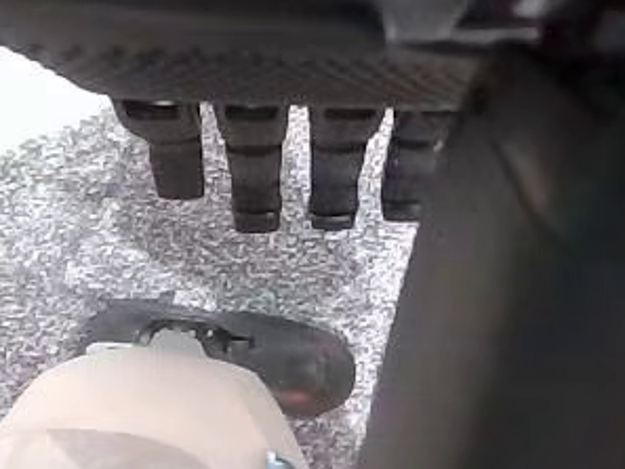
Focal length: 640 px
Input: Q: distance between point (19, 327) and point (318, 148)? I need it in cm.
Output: Roughly 34.4cm.
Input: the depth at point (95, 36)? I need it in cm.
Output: Roughly 6.7cm.
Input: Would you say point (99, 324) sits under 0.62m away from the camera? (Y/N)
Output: Y.
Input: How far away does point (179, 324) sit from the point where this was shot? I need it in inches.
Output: Roughly 16.6in.
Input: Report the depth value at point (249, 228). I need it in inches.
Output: Roughly 8.4in.
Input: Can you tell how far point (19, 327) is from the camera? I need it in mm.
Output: Roughly 437mm.
